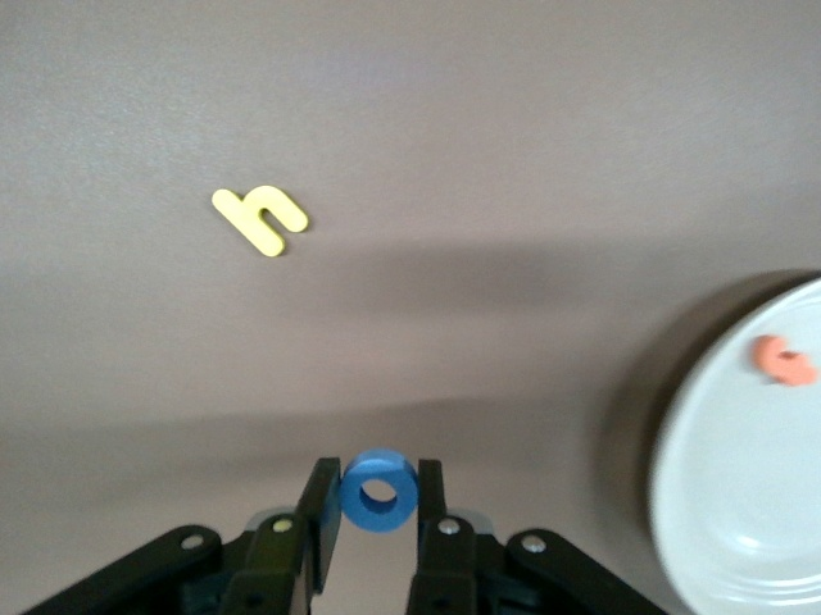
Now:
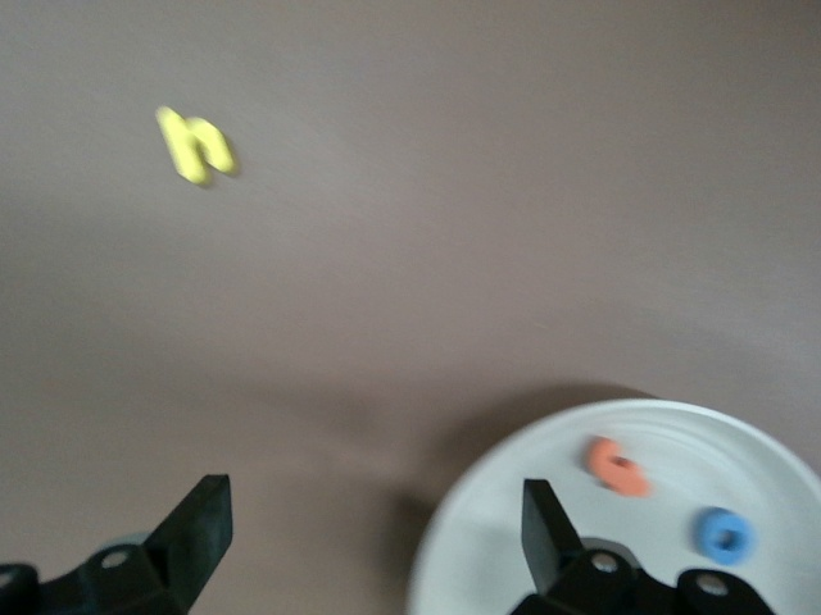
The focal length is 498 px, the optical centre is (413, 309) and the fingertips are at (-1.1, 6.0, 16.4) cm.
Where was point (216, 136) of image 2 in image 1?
[279, 196]
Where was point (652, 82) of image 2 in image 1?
out of view
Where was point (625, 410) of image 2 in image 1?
[795, 300]
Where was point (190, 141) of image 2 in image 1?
[255, 214]
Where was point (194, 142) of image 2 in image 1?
[259, 213]
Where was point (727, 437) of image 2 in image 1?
out of view
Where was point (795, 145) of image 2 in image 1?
out of view
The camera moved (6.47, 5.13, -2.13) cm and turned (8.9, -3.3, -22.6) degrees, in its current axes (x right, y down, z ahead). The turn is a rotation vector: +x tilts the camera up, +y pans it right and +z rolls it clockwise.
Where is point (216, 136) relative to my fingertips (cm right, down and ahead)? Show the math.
Match in image 1: (279, 196)
Lens distortion: small
With the camera's turn undone = (279, 196) rotated by (-8.9, 3.3, 22.6) degrees = (349, 239)
Disparity in x = 349 - 216 = 133 px
Pixels from centre = 349 - 413 = -64 px
Depth = (focal length * move right - pixels from centre * move ahead) / disparity = (498 * 6.47 - (-64) * (-2.13)) / 133 = (3222.06 - 136.32) / 133 = 3085.74 / 133 = 23.2 cm
Right of the camera: about -9.3 cm
Down from the camera: about -8.2 cm
Offset = (right, down, depth) - fingertips = (-9.3, -8.2, 23.2) - (-1.1, 6.0, 16.4) = (-8.2, -14.2, 6.8) cm
Is that point where the fingertips would close? no
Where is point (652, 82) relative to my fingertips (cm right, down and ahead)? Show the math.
Match in image 1: out of view, so can't triangulate
Estimated depth: about 23.2 cm
Right of the camera = (x - centre x) * depth / focal length = (652 - 413) * 23.2 / 498 = 11.1 cm
Down from the camera = (y - centre y) * depth / focal length = (82 - 309) * 23.2 / 498 = -10.6 cm
Offset = (right, down, depth) - fingertips = (11.1, -10.6, 23.2) - (-1.1, 6.0, 16.4) = (12.2, -16.6, 6.8) cm
Is that point where the fingertips would close? no
